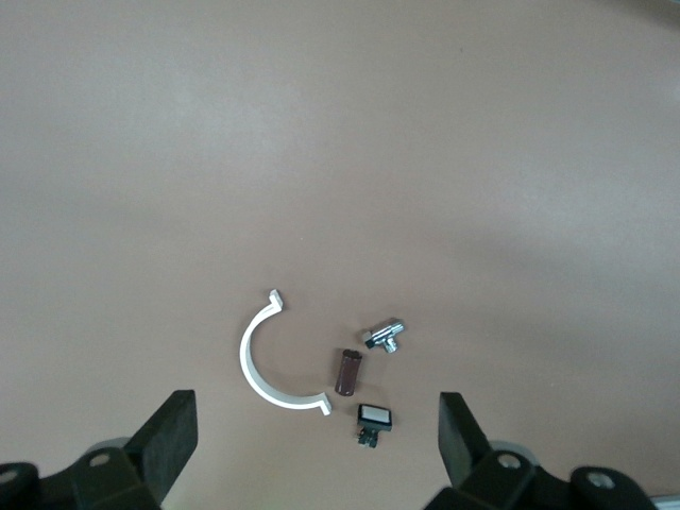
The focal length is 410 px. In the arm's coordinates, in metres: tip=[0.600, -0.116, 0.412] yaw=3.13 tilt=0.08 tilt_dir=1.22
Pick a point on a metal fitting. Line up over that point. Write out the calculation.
Metal fitting: pixel (384, 334)
Going straight down, the gripper lands at: (344, 254)
Offset right in the image ≈ 0.053 m
Offset up in the image ≈ -0.112 m
Image right, in the arm's axes = (cos(yaw), sin(yaw)) = (cos(3.13), sin(3.13)) = (-1.000, 0.012)
Image up, in the arm's axes = (-sin(yaw), cos(yaw)) = (-0.012, -1.000)
Move = offset right · image right + offset up · image up = 0.053 · (-1.000, 0.012) + (-0.112) · (-0.012, -1.000) = (-0.052, 0.113) m
Target = tip + move = (0.600, -0.116) + (-0.052, 0.113) = (0.548, -0.003) m
Distance to move = √((-0.052)² + 0.113²) = 0.124 m
Lined up to begin with (within 0.02 m)? 0.124 ≥ 0.02, so no
